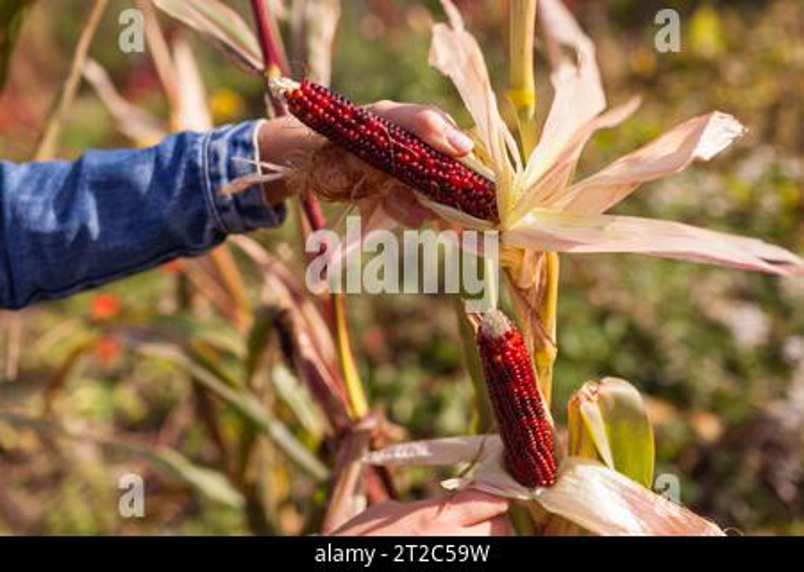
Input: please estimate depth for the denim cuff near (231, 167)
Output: 100.8 cm
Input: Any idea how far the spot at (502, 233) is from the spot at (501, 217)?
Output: 1.1 cm
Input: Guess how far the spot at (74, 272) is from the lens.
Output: 107.9 cm
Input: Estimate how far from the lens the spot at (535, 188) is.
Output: 92.0 cm
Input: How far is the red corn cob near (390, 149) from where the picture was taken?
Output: 89.3 cm
